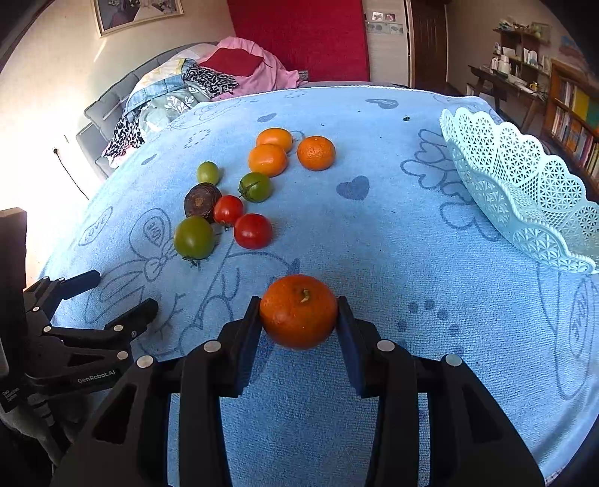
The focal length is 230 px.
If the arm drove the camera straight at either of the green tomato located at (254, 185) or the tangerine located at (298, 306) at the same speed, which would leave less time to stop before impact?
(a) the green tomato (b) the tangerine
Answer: b
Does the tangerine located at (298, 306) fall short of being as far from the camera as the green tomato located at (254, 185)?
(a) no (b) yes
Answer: b
